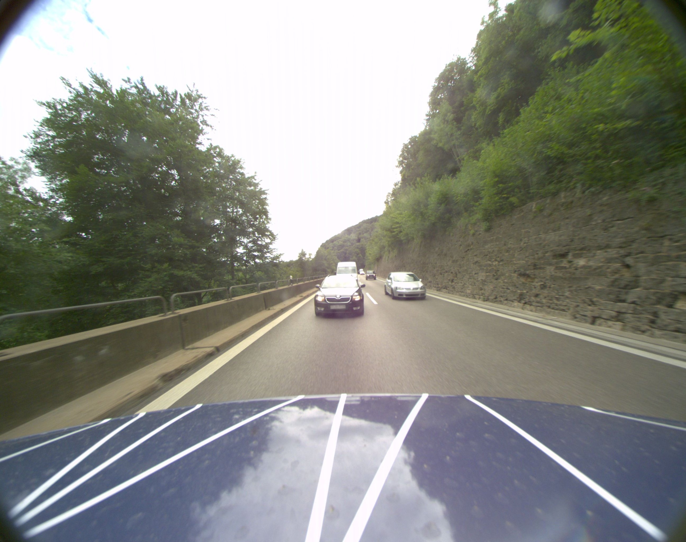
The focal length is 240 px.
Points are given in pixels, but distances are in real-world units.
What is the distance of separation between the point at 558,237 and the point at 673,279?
309cm

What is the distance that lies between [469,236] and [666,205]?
837 centimetres

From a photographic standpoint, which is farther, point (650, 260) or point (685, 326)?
point (650, 260)

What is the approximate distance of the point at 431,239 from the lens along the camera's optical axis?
19.8 m

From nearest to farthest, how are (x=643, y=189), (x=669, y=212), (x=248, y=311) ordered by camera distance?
(x=669, y=212)
(x=643, y=189)
(x=248, y=311)

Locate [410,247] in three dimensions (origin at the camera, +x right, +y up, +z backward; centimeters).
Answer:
(739, 296, -2692)

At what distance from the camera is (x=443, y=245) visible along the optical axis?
55.4ft

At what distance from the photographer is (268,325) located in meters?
7.88

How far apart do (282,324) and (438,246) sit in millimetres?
13745

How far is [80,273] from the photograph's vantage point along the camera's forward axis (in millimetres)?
16046

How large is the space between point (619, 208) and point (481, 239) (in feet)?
19.9

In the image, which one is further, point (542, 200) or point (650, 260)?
point (542, 200)

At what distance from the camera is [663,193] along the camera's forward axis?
5.03 meters

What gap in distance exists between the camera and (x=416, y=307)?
1049 cm

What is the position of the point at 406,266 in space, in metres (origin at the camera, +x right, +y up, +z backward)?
(6.90, 0.76, -26.85)

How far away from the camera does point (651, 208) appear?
5.19 metres

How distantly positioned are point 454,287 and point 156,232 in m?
19.3

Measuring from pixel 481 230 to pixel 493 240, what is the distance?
4.52 ft

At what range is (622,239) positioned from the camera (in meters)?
5.62

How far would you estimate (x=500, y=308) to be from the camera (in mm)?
9039

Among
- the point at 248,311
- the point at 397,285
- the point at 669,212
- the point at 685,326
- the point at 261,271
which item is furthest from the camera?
the point at 261,271

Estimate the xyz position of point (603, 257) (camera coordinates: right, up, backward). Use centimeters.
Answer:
(640, 41, -596)

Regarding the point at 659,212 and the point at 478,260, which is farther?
the point at 478,260
